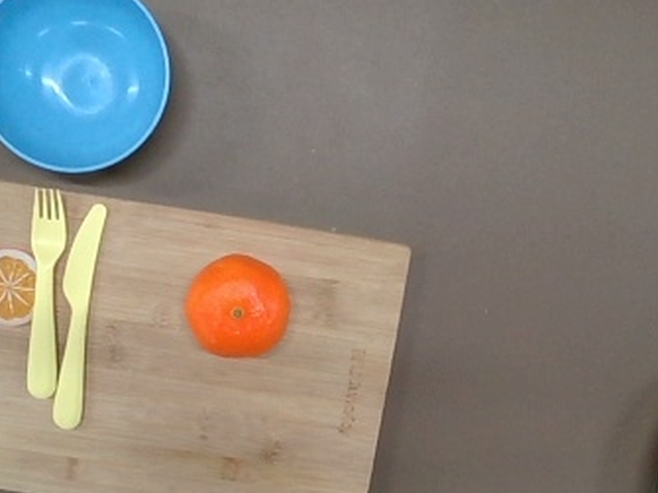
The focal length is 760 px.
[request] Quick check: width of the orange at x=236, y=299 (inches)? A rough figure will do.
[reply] 3 inches
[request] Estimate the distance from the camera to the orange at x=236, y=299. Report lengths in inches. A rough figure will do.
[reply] 20 inches
